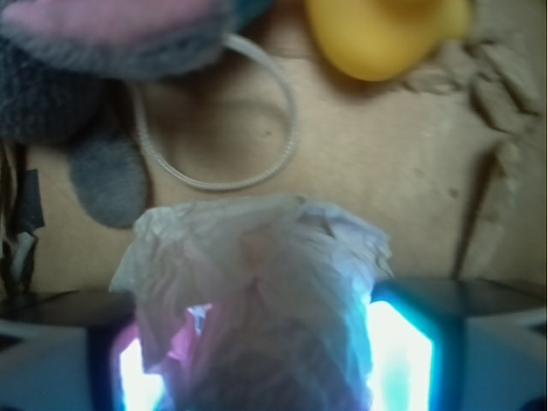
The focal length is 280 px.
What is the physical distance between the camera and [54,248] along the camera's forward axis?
0.199 feet

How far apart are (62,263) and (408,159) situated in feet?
0.260

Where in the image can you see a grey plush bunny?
[61, 77]

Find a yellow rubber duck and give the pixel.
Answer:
(377, 34)

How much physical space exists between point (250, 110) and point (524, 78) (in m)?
0.059

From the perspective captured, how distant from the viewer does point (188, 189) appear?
0.059 m

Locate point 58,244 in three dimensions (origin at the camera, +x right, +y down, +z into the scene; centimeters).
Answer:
(-4.5, 0.8, 6.0)

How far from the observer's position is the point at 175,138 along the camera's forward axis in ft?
0.188

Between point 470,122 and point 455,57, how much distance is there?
14 mm

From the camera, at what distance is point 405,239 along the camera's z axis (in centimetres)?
6.0

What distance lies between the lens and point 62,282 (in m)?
0.062

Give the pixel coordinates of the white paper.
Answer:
(258, 248)

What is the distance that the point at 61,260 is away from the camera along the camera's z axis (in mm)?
61

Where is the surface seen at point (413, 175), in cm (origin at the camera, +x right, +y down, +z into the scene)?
(3.2, -0.7, 5.9)

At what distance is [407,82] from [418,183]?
0.070 feet

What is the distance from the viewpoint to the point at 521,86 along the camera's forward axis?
0.176 feet

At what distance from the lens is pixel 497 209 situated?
0.058 m
